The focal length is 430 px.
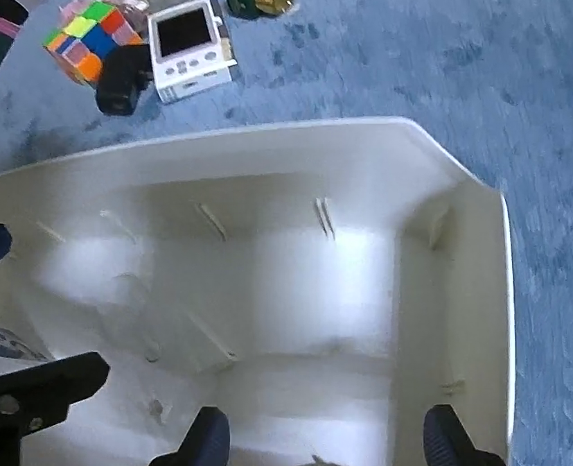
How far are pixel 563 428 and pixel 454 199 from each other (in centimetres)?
12.0

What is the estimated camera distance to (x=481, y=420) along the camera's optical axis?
0.12m

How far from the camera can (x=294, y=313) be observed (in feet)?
0.67

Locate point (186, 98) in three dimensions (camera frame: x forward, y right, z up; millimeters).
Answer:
(279, -69, 94)

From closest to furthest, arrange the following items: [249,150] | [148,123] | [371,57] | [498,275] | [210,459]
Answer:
[210,459]
[498,275]
[249,150]
[371,57]
[148,123]

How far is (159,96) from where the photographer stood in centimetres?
28.7

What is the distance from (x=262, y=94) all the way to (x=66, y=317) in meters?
0.18

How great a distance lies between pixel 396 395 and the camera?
0.18 m

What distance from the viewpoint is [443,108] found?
0.23 meters

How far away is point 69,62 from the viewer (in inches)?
10.80

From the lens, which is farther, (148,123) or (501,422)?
(148,123)

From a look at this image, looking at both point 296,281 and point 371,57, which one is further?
point 371,57

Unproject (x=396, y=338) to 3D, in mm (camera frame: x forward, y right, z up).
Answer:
(188, 51, -48)

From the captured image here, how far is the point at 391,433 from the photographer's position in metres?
0.17

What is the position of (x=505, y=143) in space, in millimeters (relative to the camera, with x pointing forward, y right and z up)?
(214, 119, 54)

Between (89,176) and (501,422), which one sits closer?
(501,422)

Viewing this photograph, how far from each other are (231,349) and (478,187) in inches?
5.41

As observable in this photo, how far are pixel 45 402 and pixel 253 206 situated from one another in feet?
0.41

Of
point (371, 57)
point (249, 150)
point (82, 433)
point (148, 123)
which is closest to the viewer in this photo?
point (249, 150)

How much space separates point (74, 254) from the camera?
0.25 m

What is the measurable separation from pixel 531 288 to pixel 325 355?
106mm

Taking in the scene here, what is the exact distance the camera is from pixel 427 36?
0.839ft

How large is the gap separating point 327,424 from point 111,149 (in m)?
0.15
